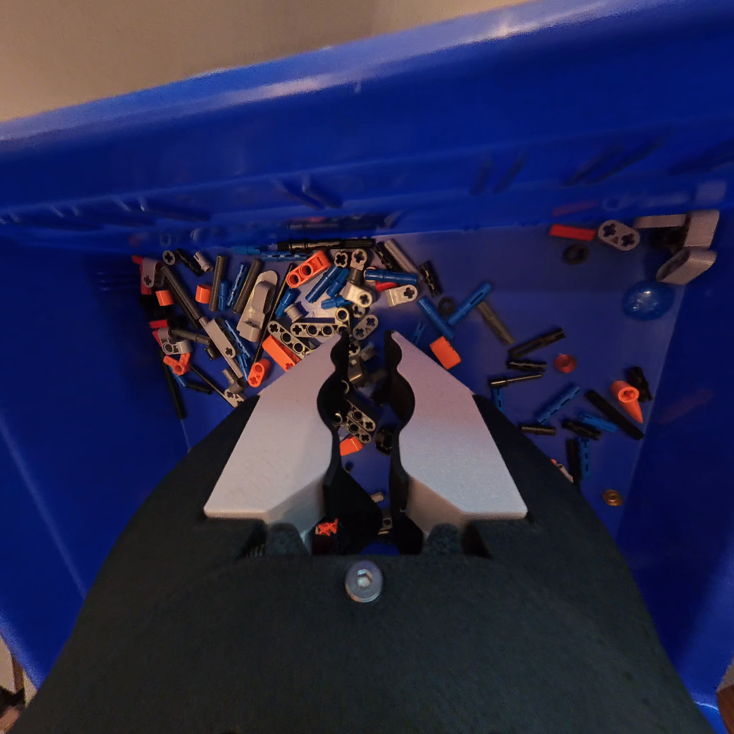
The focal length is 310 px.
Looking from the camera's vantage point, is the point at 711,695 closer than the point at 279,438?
No

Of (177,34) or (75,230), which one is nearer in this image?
(75,230)

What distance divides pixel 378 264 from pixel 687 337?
13.0cm

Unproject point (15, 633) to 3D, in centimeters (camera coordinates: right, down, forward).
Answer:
(-15.0, 11.4, 13.1)

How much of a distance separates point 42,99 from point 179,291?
0.378 feet

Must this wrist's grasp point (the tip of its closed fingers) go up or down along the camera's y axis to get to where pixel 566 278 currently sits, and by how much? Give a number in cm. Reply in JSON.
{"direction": "up", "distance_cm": 2.2}

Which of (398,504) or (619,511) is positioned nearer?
(398,504)

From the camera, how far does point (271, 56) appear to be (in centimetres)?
13.1

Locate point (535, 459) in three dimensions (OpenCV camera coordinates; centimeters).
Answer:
(4.0, 2.2, 7.4)

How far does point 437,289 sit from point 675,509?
0.136 m

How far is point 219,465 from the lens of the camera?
0.238 feet

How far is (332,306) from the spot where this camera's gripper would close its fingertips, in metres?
0.023

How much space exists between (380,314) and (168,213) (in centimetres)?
9.2

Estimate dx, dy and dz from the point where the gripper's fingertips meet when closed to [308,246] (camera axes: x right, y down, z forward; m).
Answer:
(-0.027, -0.039, -0.012)

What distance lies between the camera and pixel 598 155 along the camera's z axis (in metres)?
0.064

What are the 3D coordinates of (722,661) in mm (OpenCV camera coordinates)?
(139, 115, 120)

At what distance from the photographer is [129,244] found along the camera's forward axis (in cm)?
14.3

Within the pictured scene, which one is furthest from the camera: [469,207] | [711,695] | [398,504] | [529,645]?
[711,695]

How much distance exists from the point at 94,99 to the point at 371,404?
8.04 inches

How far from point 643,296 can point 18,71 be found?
313 mm

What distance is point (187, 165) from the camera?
0.214ft

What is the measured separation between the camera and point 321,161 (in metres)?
0.064

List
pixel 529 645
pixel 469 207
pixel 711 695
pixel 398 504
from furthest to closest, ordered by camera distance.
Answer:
pixel 711 695, pixel 469 207, pixel 398 504, pixel 529 645

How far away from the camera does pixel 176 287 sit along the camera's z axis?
0.167 m

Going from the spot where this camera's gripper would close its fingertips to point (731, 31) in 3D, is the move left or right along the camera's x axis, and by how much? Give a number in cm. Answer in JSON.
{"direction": "right", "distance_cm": 4.2}

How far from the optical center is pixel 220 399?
19.2 centimetres

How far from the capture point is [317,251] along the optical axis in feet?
0.469
